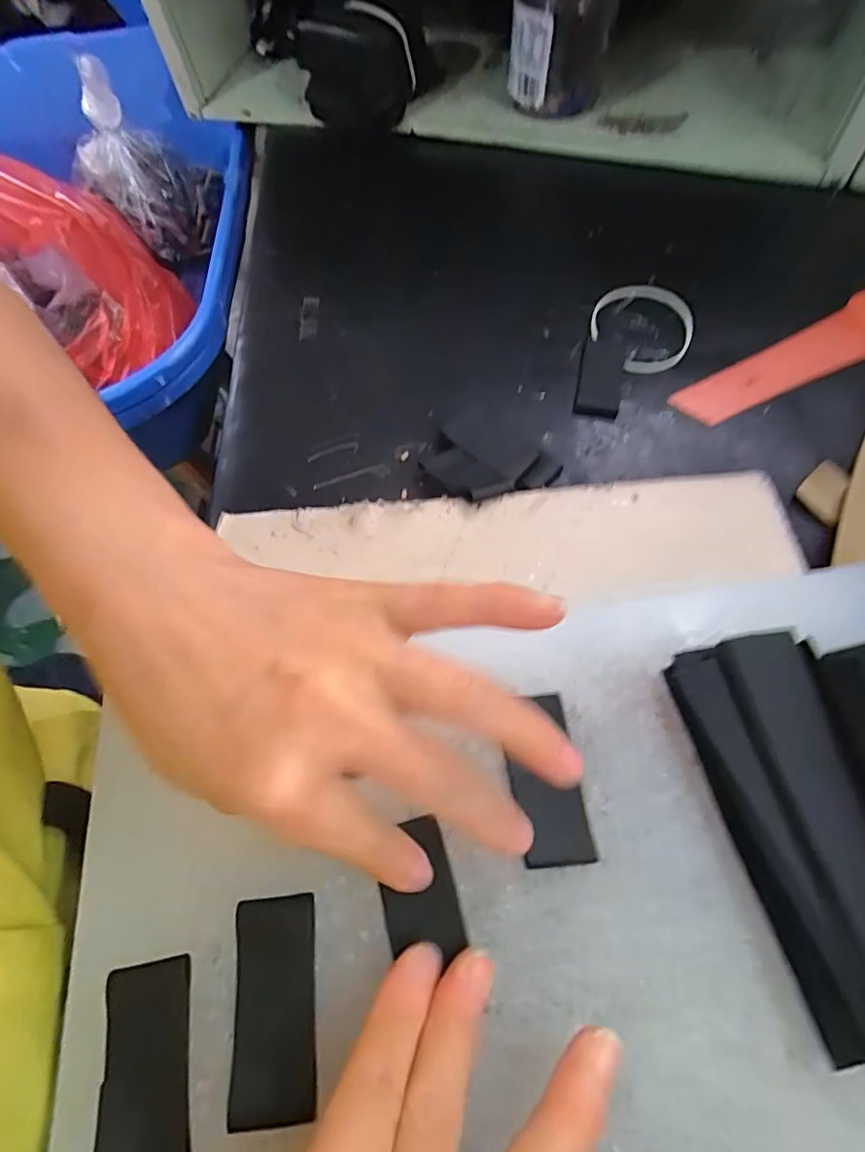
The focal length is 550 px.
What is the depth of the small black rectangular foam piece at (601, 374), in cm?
35.9
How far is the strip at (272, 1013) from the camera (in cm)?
18.0
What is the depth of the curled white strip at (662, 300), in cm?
37.8
